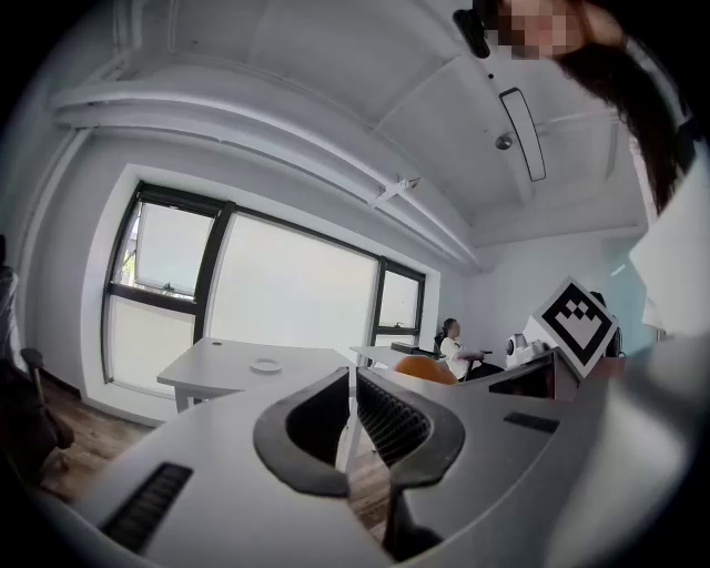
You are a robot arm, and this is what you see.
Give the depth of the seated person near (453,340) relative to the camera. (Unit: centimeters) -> ~186.6 cm
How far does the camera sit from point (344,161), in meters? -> ~1.030 m
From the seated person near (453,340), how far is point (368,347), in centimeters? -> ~114.0 cm
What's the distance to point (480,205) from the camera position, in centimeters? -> ~247.8 cm
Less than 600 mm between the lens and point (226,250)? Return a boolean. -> false
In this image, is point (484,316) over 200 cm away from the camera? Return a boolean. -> true
